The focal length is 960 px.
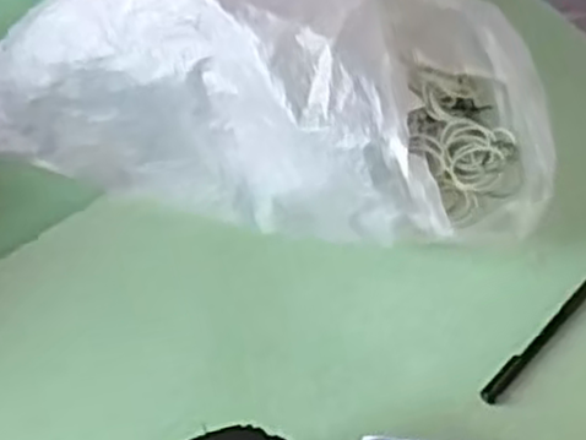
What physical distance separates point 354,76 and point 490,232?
17.2cm

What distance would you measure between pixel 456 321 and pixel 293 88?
0.218 meters

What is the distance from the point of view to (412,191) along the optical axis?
58.4 centimetres

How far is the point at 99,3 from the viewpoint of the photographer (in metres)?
0.682

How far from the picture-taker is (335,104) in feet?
1.931

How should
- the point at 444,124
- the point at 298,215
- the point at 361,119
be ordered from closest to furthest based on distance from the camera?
the point at 361,119
the point at 298,215
the point at 444,124

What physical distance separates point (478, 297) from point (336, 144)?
0.625 feet

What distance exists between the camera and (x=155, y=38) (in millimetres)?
668

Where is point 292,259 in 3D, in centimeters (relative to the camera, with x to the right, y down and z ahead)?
(0.0, 3.0, 73.1)

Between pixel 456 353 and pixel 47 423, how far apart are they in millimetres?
286

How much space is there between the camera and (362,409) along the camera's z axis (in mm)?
657

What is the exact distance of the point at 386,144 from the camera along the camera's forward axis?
57.9 cm

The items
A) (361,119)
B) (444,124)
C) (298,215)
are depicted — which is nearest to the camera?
(361,119)

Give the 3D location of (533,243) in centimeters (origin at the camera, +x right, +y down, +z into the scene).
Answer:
(18.3, 1.7, 71.7)

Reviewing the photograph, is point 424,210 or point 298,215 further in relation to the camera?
point 298,215

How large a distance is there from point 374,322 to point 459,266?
8.0 centimetres

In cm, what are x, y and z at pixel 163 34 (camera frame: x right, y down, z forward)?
(-8.6, -12.4, 66.4)

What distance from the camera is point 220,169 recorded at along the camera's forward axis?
699mm

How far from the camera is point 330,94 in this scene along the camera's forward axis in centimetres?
58.9

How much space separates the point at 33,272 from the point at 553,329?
38.5cm

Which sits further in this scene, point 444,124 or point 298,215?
point 444,124

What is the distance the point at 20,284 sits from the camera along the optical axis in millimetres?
716

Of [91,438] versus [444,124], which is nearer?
[91,438]
